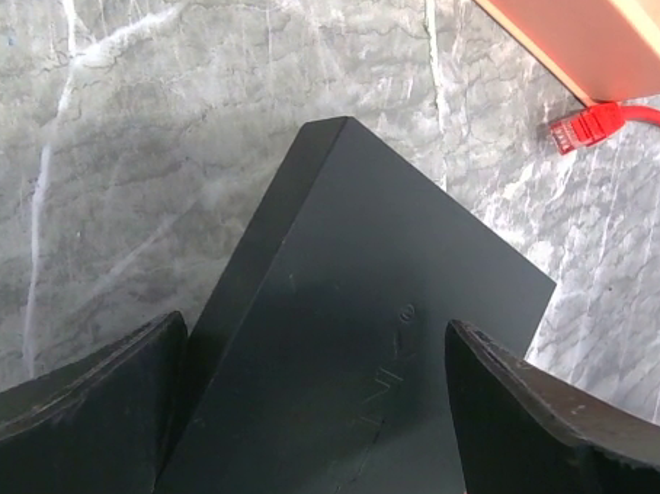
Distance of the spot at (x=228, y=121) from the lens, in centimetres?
approx. 15.5 centimetres
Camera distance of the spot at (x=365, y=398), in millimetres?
approx. 155 millimetres
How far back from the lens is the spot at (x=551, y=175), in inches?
approx. 8.8 inches
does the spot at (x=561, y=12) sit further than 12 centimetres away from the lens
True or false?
true
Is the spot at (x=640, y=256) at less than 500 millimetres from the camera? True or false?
true
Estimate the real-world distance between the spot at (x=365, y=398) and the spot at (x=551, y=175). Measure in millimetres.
approx. 125 millimetres
